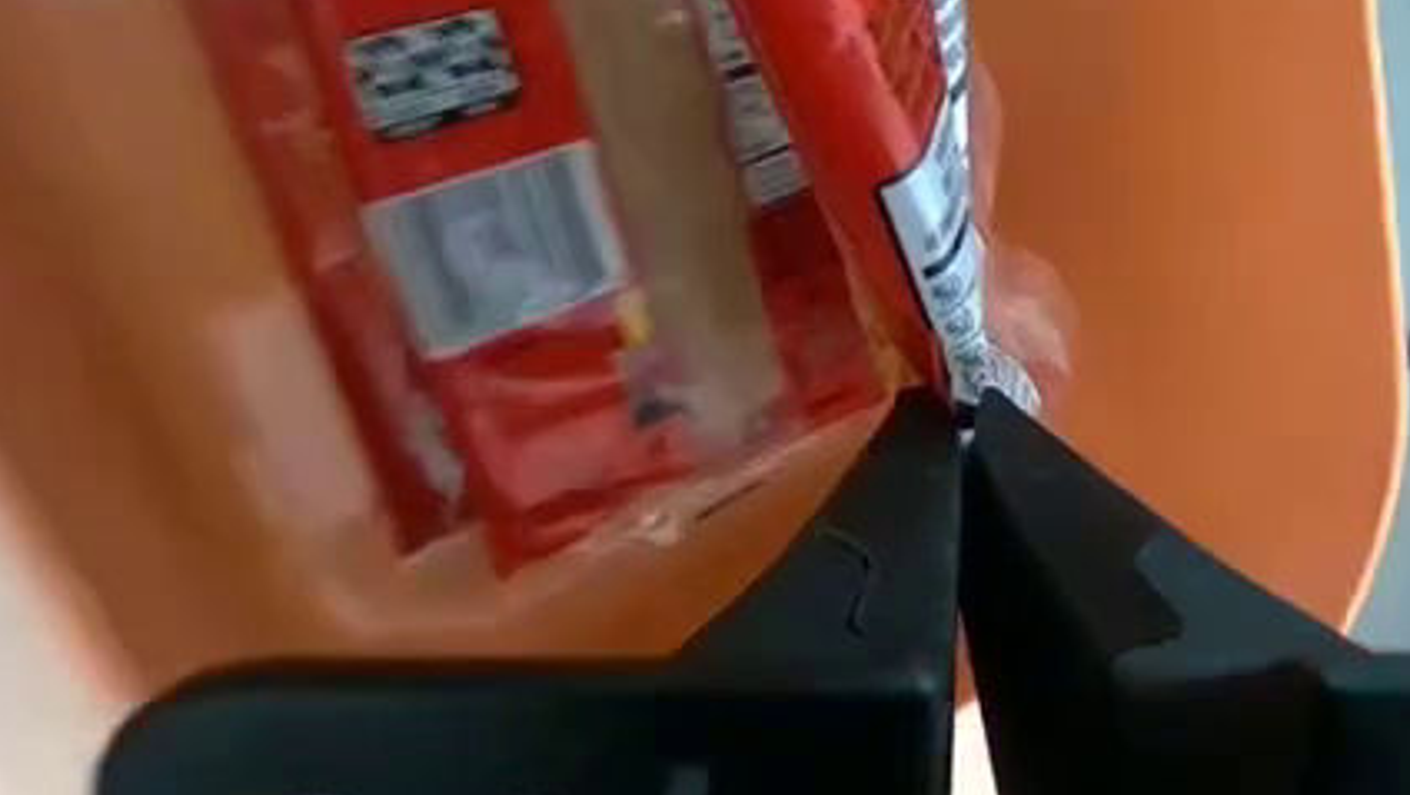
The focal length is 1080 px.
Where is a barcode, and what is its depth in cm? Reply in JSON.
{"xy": [493, 241], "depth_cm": 19.0}
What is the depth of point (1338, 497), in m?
0.191
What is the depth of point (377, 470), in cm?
19.7
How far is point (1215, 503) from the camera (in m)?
0.205
